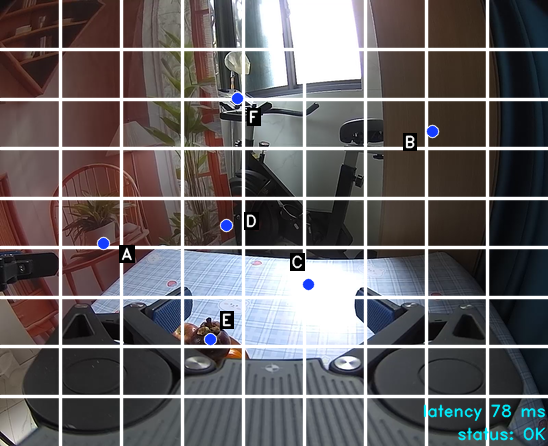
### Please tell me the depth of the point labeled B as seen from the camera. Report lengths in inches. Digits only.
19.8

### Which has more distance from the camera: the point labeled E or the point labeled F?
point labeled F

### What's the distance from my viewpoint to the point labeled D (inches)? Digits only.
54.4

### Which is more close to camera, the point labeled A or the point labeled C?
point labeled C

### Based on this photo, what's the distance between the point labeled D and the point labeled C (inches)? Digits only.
35.7

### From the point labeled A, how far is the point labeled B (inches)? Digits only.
46.0

